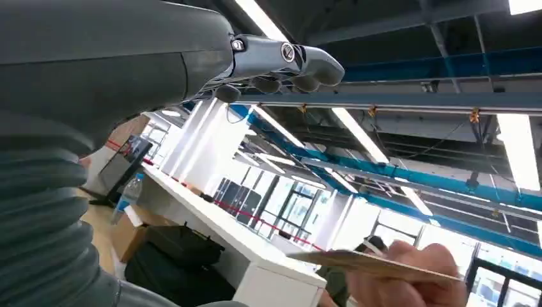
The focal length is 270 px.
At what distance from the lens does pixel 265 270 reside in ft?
1.563

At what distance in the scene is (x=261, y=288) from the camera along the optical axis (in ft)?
1.556
